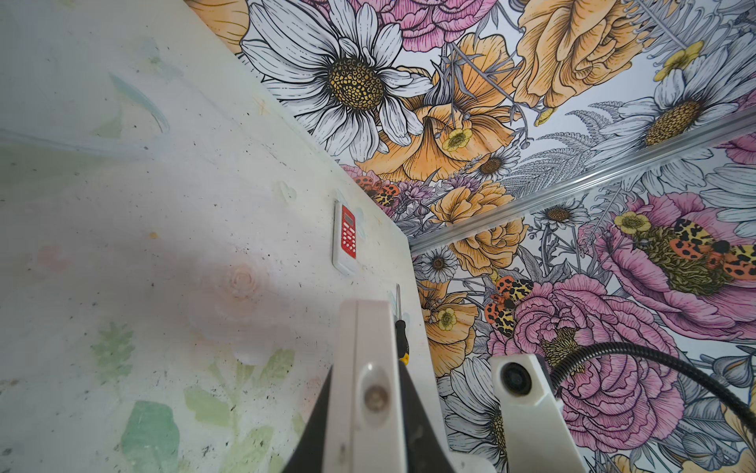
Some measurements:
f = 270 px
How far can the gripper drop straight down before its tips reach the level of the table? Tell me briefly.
The tips are 185 mm up.
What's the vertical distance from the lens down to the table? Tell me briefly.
The camera is at 240 mm.
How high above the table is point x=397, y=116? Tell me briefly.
It's 159 mm up.
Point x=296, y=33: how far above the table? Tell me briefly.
Its height is 95 mm.
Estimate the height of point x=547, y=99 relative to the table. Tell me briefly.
Its height is 428 mm.
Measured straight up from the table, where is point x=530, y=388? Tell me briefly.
It's 226 mm up.
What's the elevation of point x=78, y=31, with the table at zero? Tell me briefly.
Its height is 0 mm.
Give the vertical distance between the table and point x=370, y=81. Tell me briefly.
It's 150 mm up.
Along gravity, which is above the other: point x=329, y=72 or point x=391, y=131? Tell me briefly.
Point x=391, y=131 is higher.
